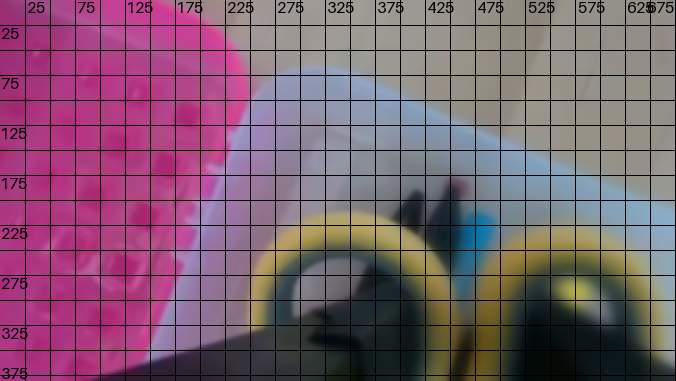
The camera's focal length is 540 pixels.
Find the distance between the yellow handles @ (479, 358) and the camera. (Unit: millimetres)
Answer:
96
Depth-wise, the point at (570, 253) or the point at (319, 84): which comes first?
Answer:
point at (570, 253)
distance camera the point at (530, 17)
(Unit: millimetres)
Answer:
170
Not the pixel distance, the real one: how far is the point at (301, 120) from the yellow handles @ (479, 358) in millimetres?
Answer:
101
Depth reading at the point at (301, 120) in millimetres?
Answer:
174
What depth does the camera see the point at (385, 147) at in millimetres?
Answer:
171
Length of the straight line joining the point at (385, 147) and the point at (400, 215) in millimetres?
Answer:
23
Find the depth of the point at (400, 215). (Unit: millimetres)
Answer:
161
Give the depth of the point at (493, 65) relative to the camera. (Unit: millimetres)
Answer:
170
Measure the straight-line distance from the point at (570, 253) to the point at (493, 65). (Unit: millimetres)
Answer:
93
